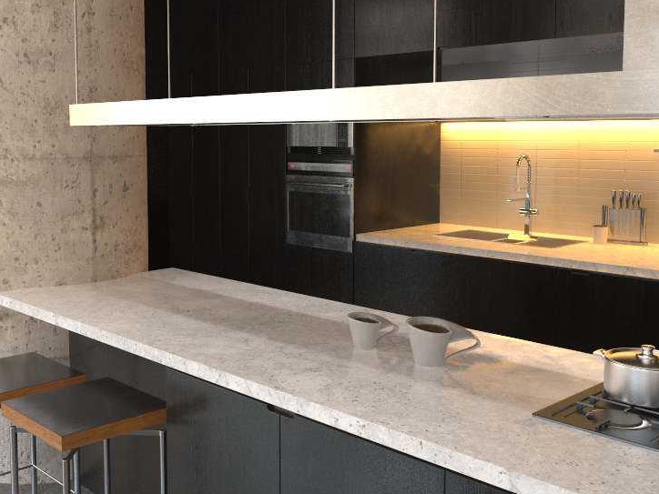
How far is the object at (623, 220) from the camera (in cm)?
509.9
